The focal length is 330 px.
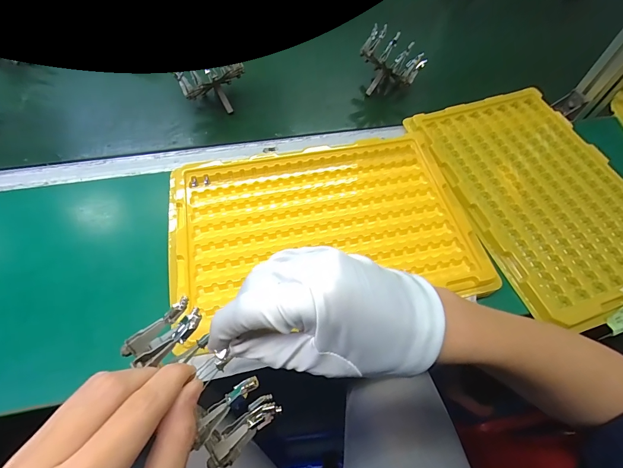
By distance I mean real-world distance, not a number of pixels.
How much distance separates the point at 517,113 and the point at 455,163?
0.158 metres

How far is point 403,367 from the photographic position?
188mm

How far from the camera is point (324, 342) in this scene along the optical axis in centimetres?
17.1

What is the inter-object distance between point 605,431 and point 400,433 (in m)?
0.293

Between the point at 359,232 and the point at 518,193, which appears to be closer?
the point at 359,232

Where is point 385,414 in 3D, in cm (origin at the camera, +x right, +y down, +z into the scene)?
(11.3, 27.6, 50.9)

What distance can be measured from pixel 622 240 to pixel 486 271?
22.2 centimetres

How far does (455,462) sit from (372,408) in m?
0.131

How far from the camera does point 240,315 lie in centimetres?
17.2

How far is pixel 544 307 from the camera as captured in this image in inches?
15.51

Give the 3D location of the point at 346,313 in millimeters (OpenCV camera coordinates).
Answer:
(17, 40, 167)

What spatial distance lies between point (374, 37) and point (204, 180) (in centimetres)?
36.2

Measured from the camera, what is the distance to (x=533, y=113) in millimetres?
550

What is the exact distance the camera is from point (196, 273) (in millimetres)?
388

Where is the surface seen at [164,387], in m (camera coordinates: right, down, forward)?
(-0.073, 0.076, 0.166)

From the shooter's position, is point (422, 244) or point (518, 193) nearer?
point (422, 244)

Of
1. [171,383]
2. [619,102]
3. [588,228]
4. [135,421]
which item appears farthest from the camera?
[619,102]

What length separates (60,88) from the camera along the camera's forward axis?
23.11 inches

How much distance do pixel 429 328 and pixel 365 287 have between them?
0.151 feet

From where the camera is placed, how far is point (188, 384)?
18.2 centimetres

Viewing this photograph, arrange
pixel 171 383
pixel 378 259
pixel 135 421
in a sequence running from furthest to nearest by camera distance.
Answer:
pixel 378 259, pixel 171 383, pixel 135 421

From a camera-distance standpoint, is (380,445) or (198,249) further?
(380,445)

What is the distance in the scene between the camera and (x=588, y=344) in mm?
276
